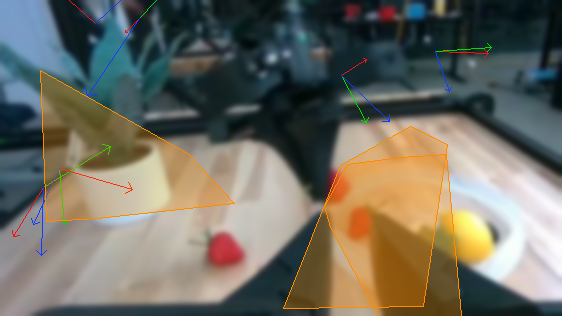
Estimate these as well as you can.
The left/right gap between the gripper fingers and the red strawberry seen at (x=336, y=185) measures 0.002m left.
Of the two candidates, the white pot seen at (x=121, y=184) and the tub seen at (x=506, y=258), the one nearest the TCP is the tub.
